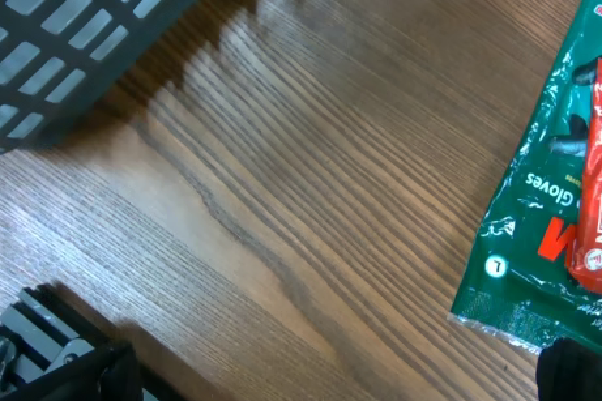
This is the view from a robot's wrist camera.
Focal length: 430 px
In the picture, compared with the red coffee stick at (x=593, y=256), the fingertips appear lower.
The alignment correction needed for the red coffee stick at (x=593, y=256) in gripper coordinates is 17 cm to the right and 8 cm down.
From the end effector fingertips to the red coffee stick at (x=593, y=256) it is 25 cm.
